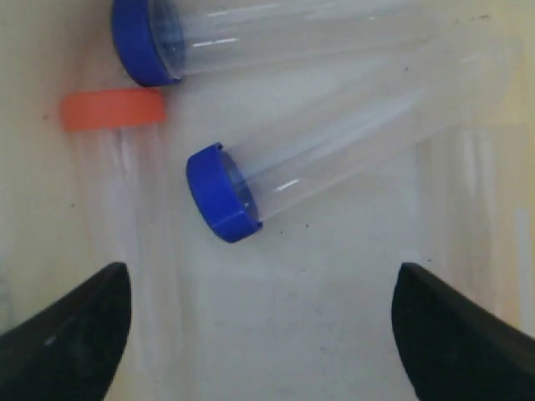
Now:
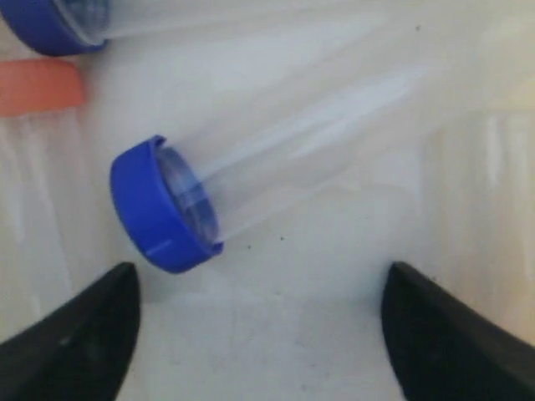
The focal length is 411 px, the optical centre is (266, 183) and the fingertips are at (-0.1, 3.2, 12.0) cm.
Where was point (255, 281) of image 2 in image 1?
[286, 259]
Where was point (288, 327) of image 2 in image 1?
[311, 298]
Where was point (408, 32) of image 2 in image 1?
[399, 72]
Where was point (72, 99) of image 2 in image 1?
[157, 118]
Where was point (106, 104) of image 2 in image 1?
[180, 123]
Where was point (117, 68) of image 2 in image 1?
[189, 97]
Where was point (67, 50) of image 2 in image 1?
[157, 82]
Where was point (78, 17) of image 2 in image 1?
[169, 59]
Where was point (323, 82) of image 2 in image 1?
[336, 105]
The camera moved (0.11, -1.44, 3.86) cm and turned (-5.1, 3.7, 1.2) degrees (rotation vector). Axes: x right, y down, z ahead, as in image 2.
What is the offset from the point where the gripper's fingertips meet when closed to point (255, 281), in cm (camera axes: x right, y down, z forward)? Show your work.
Match in image 1: (286, 259)
Lens distortion: small
Without the rotation = (286, 259) rotated by (5.1, -3.7, -1.2) degrees = (261, 221)
Disparity in y = 221 - 281 = -60 px
Pixels from centre = 221 - 183 = 38 px
Depth = (focal length * move down - pixels from centre * move ahead) / disparity = (411 * (-1.44) - 38 * 3.86) / (-60) = (-591.84 - 146.68) / (-60) = -738.52 / (-60) = 12.3 cm
Right of the camera = (x - centre x) * depth / focal length = (255 - 266) * 12.3 / 411 = -0.3 cm
Down from the camera = (y - centre y) * depth / focal length = (281 - 183) * 12.3 / 411 = 2.9 cm
Offset = (right, down, depth) - fingertips = (-0.3, 2.9, 12.3) - (-0.1, 3.2, 12.0) = (-0.2, -0.3, 0.3) cm
Between the fingers? yes
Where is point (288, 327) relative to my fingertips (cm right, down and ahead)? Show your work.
Match in image 1: (311, 298)
Lens distortion: small
Without the rotation = (311, 298) rotated by (5.1, -3.7, -1.2) degrees = (286, 258)
Disparity in y = 258 - 327 = -69 px
Pixels from centre = 258 - 183 = 75 px
Depth = (focal length * move down - pixels from centre * move ahead) / disparity = (411 * (-1.44) - 75 * 3.86) / (-69) = (-591.84 - 289.5) / (-69) = -881.34 / (-69) = 12.8 cm
Right of the camera = (x - centre x) * depth / focal length = (288 - 266) * 12.8 / 411 = 0.7 cm
Down from the camera = (y - centre y) * depth / focal length = (327 - 183) * 12.8 / 411 = 4.5 cm
Offset = (right, down, depth) - fingertips = (0.7, 4.5, 12.8) - (-0.1, 3.2, 12.0) = (0.8, 1.3, 0.8) cm
Between the fingers? maybe
